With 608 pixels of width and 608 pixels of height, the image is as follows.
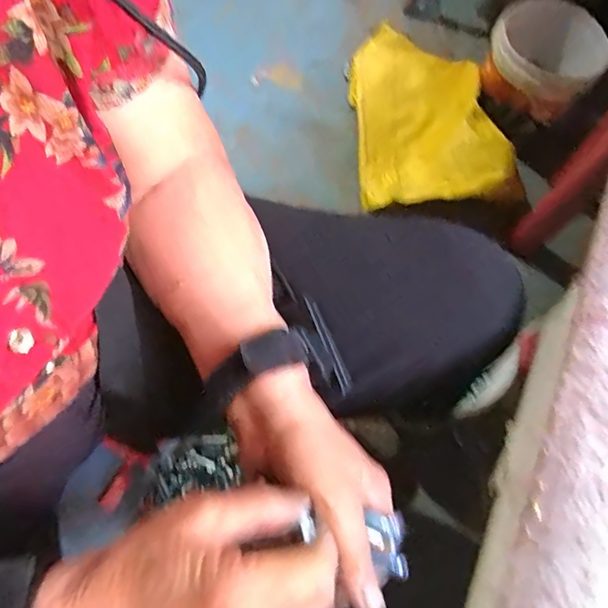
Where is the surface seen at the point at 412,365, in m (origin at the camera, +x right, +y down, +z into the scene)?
(0.189, 0.108, 0.803)

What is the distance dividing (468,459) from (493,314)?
9.59 inches

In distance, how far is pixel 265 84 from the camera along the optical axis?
996 mm

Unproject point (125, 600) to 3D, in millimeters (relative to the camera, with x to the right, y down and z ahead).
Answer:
(-73, 120, 187)

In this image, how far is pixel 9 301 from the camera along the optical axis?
0.230 metres

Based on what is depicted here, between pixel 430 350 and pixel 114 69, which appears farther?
pixel 430 350

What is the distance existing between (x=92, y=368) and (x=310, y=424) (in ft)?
0.497

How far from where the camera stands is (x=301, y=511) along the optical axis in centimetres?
22.7

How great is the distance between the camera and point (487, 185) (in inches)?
33.25

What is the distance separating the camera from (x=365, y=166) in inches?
34.59

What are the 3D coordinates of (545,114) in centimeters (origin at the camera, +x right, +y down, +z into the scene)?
(45.3, -35.5, 86.2)

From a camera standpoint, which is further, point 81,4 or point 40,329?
point 40,329

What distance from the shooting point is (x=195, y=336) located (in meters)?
0.289

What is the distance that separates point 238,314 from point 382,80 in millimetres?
841

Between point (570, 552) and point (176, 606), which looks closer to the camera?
point (176, 606)

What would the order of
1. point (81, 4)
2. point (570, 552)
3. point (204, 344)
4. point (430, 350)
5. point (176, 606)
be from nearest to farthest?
1. point (176, 606)
2. point (81, 4)
3. point (570, 552)
4. point (204, 344)
5. point (430, 350)

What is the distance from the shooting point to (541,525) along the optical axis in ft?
0.762

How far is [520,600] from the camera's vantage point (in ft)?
0.724

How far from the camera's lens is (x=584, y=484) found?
0.785ft

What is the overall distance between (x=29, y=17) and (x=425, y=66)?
2.979 feet

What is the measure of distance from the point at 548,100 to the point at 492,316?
0.445 metres

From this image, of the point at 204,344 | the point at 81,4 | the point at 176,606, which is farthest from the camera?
the point at 204,344

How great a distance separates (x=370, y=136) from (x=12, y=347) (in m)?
0.778
